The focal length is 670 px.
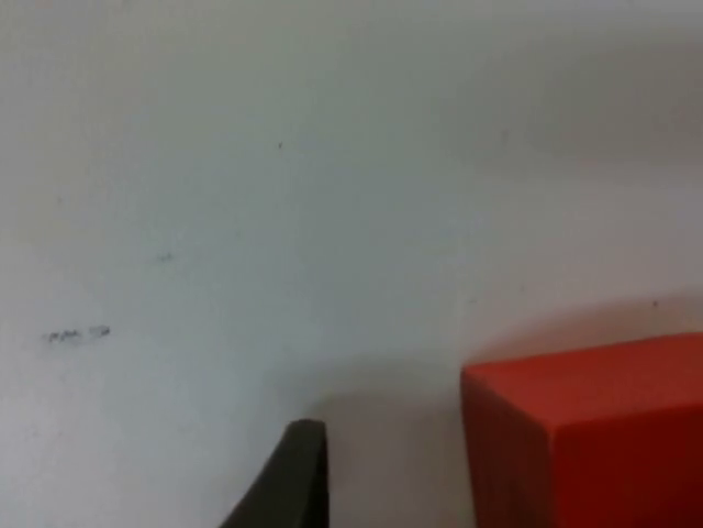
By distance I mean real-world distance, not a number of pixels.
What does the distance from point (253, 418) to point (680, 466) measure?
77mm

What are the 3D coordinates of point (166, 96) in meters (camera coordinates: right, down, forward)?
(-0.035, -0.036, 0.130)

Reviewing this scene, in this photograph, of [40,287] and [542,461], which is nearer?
[542,461]

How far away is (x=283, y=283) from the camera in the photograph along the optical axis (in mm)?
133

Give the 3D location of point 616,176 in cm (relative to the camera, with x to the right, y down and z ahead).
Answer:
(5.5, -2.2, 13.9)

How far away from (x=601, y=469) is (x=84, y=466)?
0.094 metres

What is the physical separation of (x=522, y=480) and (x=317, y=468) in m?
0.031

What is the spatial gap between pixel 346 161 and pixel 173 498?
0.075 metres

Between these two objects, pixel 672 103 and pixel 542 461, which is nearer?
pixel 542 461

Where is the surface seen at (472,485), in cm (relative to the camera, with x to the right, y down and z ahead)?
(2.5, 4.1, 13.5)

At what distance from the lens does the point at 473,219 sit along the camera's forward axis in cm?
13.6

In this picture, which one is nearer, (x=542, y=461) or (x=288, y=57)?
(x=542, y=461)

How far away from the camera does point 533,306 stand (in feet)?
0.452

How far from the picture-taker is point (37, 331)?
0.421 ft

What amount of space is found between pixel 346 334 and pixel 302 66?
5.4 cm

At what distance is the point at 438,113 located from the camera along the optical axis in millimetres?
135

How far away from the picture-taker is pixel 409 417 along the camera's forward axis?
5.36 inches

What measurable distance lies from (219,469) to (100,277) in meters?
0.044

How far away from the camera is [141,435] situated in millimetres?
131

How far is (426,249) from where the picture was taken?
0.444 ft

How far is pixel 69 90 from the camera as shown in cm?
12.8
